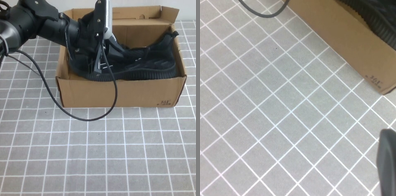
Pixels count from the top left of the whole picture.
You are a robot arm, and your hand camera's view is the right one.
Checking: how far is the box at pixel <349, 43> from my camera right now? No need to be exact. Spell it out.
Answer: four hundred fifty-eight millimetres
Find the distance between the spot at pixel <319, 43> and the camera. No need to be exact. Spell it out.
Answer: five hundred thirteen millimetres
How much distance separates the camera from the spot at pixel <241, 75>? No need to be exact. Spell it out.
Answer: four hundred sixty-six millimetres
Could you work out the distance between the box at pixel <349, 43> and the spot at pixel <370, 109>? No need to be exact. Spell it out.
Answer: one hundred thirty-one millimetres
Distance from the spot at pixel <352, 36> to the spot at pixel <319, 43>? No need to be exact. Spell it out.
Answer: ninety-one millimetres
